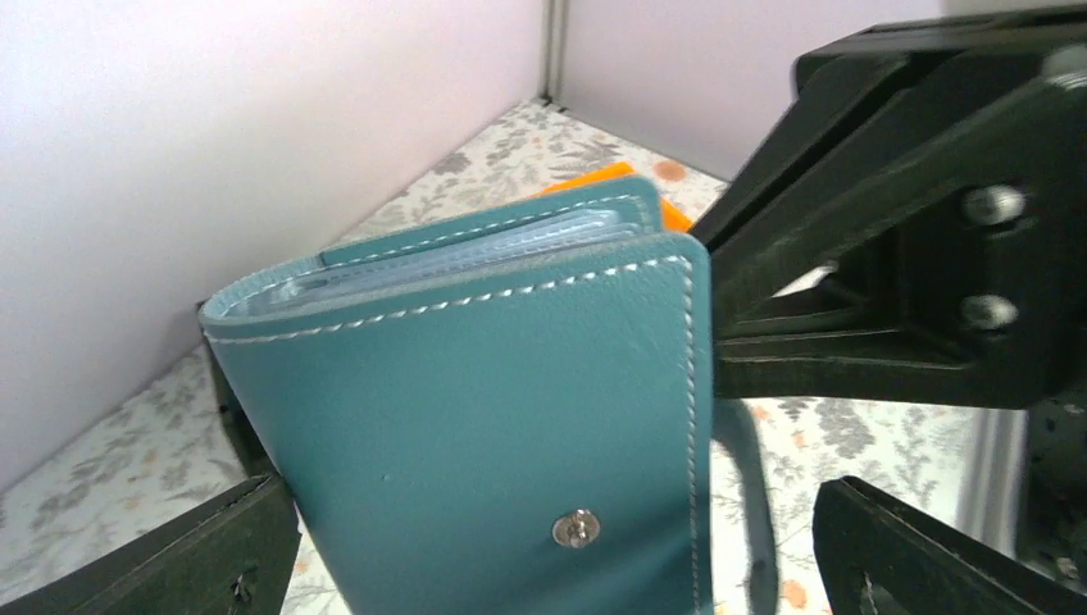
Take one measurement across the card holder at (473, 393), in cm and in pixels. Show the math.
Real size ≈ 7.4 cm
Opposite edges: (247, 408), (712, 393)
Apparent size = √((712 − 247)² + (408 − 393)²) = 465 px
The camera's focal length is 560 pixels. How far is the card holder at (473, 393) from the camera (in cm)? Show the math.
Distance from the camera = focal length × real size / apparent size = 560 × 7.4 / 465 = 8.9 cm
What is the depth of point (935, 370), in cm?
10.5
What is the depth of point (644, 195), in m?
0.093
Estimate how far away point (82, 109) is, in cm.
38.8
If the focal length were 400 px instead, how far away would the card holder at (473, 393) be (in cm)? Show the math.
Distance from the camera = focal length × real size / apparent size = 400 × 7.4 / 465 = 6.4 cm
